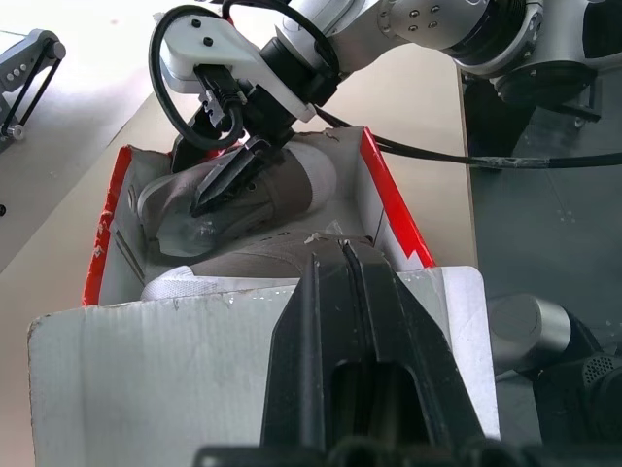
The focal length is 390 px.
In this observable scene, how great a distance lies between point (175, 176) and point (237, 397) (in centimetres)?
20.8

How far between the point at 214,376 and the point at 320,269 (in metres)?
0.068

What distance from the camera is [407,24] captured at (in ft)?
0.747

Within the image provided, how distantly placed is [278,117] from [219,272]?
0.347 feet

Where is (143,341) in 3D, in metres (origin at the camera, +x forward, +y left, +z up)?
(0.121, 0.053, -0.034)

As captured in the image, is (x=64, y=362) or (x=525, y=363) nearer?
(x=64, y=362)

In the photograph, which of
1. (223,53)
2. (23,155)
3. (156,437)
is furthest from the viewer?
(23,155)

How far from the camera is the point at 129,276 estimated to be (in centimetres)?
25.3

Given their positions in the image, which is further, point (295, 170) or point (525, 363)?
point (525, 363)

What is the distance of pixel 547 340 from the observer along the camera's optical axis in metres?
0.424

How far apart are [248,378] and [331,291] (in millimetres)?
66

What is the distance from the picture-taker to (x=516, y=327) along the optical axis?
0.451m

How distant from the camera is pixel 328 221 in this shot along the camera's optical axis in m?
0.321

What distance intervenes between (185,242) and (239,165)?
0.255 feet

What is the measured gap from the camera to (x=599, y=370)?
1.240 ft

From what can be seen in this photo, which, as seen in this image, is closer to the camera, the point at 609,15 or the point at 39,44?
the point at 609,15

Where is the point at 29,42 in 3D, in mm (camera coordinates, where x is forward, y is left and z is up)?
(370, 274, 189)

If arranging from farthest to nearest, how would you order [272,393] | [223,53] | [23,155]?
1. [23,155]
2. [223,53]
3. [272,393]

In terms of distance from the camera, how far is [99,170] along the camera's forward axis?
361mm

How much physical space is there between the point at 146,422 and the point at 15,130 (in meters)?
0.365

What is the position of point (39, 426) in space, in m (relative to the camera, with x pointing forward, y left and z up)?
(0.114, 0.081, -0.058)

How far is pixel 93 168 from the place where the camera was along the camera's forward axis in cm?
36.2

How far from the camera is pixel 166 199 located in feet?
0.929
